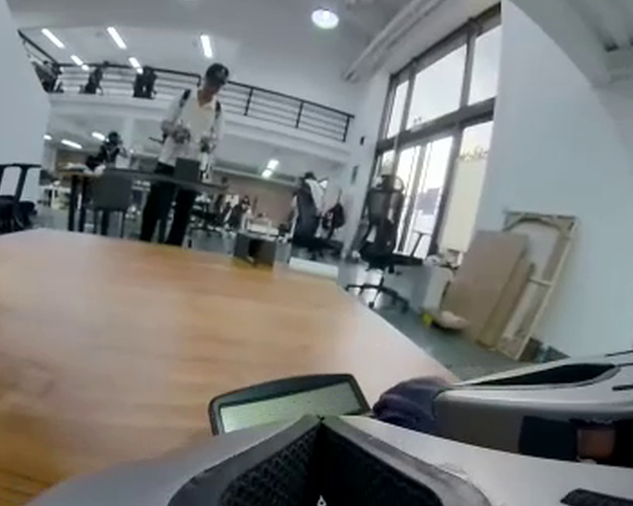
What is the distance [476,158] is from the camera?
3279 mm

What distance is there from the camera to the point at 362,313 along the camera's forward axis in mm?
555

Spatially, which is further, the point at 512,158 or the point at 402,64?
the point at 402,64

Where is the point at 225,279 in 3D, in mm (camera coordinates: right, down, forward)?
(-207, 57, 601)

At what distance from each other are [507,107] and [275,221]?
19.154 feet

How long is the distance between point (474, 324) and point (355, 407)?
7.822 ft

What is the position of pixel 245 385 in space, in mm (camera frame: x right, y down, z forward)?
(-66, 122, 230)

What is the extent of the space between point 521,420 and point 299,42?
7407mm

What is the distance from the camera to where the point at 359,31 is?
518.8 cm

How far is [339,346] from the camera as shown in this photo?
368 millimetres

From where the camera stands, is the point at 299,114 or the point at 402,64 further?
the point at 299,114

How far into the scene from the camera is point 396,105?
5.34 meters

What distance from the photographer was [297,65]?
583.4 centimetres

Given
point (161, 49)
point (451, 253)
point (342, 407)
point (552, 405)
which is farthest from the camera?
point (161, 49)

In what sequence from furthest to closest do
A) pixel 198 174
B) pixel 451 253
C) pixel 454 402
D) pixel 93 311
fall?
pixel 451 253 → pixel 198 174 → pixel 93 311 → pixel 454 402

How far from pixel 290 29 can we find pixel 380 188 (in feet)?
17.94

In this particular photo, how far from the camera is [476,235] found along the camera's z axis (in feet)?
8.39

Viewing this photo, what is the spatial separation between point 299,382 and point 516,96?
3518mm

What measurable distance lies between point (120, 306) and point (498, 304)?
2.48 m

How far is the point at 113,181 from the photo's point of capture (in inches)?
92.65

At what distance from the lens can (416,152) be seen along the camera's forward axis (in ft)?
14.75

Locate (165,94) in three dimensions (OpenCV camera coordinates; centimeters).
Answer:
(-341.3, -369.3, 545.7)

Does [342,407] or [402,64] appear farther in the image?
[402,64]
